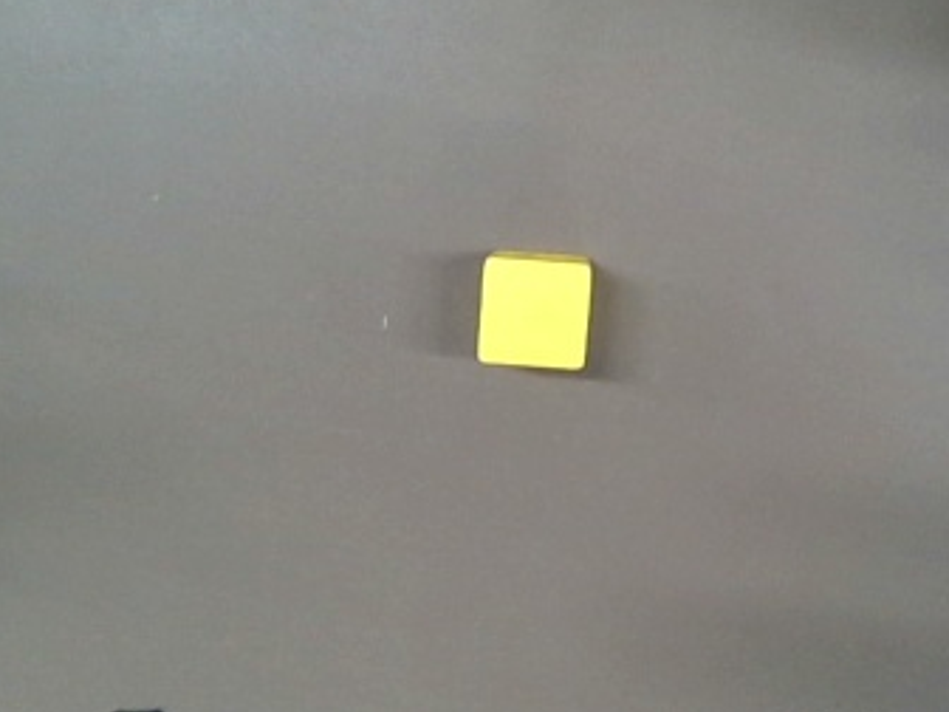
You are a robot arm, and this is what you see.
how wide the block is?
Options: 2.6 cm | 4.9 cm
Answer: 4.9 cm
